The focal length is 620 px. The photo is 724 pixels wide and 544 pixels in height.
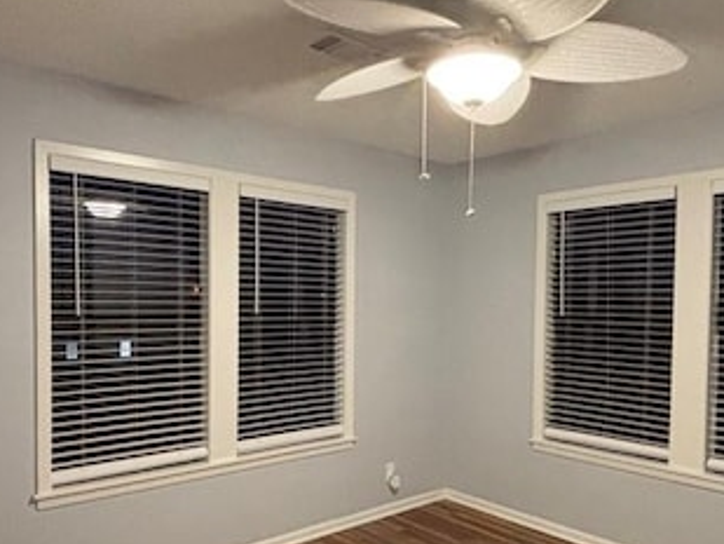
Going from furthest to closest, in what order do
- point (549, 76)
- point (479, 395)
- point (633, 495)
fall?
point (479, 395) > point (633, 495) > point (549, 76)

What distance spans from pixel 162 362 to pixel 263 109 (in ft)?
4.71

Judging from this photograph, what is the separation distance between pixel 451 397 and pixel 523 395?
0.62 metres

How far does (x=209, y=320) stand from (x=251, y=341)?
0.33 m

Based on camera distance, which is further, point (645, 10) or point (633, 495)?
point (633, 495)

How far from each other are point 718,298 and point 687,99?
40.4 inches

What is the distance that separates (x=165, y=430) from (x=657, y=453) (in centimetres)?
270

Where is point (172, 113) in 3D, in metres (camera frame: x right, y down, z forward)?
(-0.97, -0.79, 3.22)

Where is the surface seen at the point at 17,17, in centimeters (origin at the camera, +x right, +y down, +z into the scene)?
(-125, -90, 232)

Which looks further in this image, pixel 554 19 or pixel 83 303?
pixel 83 303

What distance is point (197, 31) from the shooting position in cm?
241

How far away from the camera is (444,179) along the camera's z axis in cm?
453

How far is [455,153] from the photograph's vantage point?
14.0 feet

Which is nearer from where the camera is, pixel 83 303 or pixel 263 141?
pixel 83 303

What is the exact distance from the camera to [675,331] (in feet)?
11.0

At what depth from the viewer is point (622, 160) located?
3621 mm

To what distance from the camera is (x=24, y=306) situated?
2720 mm

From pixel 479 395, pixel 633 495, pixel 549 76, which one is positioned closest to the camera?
pixel 549 76

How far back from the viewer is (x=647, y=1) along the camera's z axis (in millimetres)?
2154

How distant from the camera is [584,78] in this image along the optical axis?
2.06 meters

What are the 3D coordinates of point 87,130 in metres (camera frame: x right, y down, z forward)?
(-1.28, -0.64, 2.94)

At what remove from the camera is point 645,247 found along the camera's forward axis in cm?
357

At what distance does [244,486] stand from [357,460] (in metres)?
0.84
